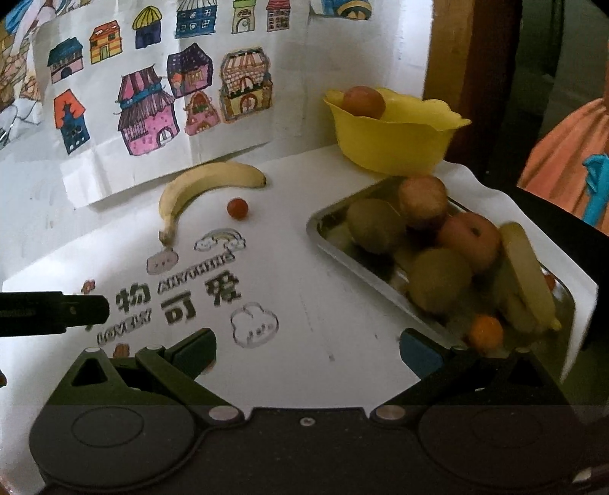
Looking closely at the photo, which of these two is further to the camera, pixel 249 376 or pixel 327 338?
pixel 327 338

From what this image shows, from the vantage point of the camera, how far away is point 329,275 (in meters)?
0.274

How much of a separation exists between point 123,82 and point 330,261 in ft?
1.073

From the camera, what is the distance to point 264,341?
22.6 centimetres

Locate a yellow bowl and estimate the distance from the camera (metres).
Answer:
[396,137], 0.315 metres

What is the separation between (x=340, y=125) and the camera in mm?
355

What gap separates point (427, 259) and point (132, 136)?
0.365 m

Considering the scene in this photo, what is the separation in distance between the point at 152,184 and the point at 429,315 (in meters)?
0.372

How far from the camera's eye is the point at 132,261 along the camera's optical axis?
0.283 m

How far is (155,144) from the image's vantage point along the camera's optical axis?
31.0 cm

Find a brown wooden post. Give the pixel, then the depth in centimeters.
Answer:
[472, 76], 36.4 centimeters

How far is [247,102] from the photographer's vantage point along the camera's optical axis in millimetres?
348

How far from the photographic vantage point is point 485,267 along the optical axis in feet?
0.800

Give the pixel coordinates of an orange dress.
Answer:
(563, 160)

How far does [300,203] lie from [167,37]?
0.912ft

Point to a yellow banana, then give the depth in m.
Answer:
(202, 187), 0.361 m

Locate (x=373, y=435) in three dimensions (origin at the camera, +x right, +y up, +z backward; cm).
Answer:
(1.3, -3.4, -4.8)

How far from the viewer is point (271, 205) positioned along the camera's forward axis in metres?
0.352

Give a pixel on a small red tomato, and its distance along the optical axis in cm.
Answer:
(237, 208), 32.2 cm

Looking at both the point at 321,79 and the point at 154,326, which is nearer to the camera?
the point at 154,326

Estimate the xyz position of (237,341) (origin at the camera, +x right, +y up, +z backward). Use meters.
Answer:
(-0.058, -0.065, -0.225)

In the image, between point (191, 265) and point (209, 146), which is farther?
point (209, 146)

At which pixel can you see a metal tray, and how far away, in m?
(331, 236), 0.310 m
